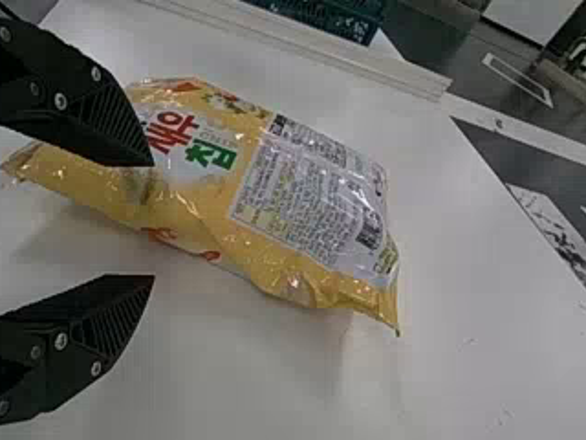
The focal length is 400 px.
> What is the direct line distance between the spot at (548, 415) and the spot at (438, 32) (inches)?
262.2 in.
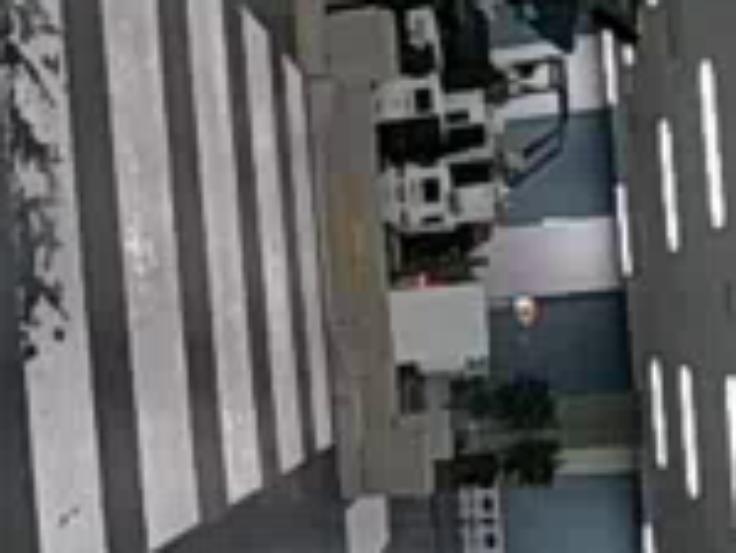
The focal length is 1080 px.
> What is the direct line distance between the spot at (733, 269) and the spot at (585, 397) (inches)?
185.2 in.
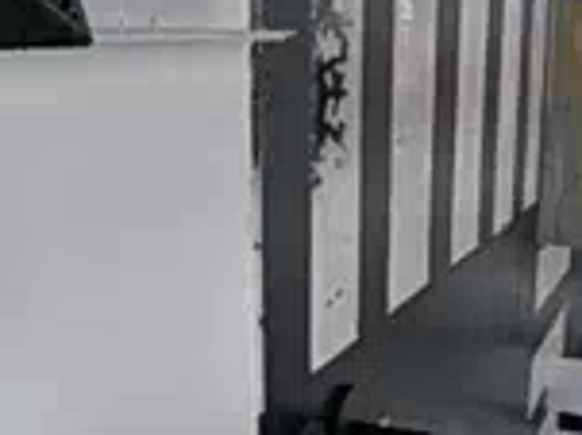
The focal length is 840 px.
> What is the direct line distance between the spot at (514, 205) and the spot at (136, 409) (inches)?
209.7 in.
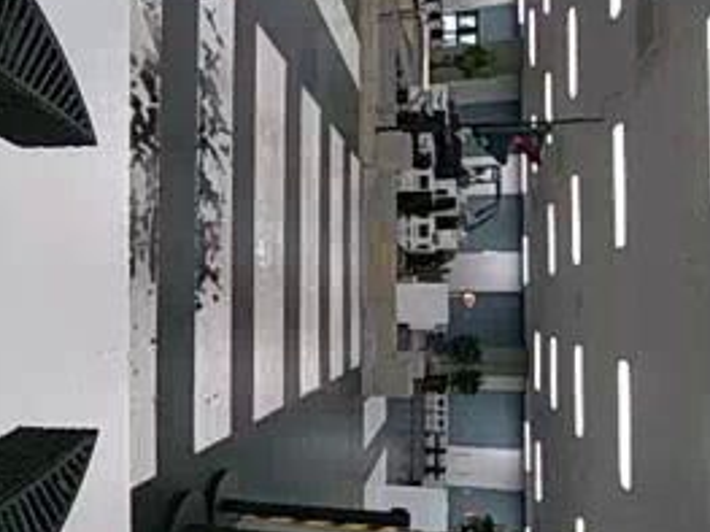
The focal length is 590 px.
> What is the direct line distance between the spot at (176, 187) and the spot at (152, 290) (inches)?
18.2 in.
